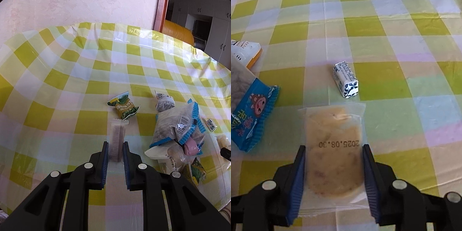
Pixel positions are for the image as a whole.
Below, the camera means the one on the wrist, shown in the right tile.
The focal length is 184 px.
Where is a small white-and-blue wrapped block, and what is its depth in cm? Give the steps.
Position in the image: (346, 79)
Endpoints: (337, 63), (354, 96)
Span in the image = sqrt((354 - 337)^2 + (96 - 63)^2) = 37 px
Actual span: about 3.7 cm
Distance = focal length * actual span / span in the image = 184 * 3.7 / 37 = 18.4 cm
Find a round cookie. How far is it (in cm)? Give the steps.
Position in the image: (334, 162)
Endpoints: (306, 151), (361, 150)
Span in the image = sqrt((361 - 306)^2 + (151 - 150)^2) = 55 px
Actual span: about 3.4 cm
Distance = focal length * actual span / span in the image = 184 * 3.4 / 55 = 11.4 cm
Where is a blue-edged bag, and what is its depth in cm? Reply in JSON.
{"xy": [240, 103], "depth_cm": 14.0}
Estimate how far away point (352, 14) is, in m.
0.276
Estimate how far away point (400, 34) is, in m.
0.243
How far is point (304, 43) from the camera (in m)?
0.238
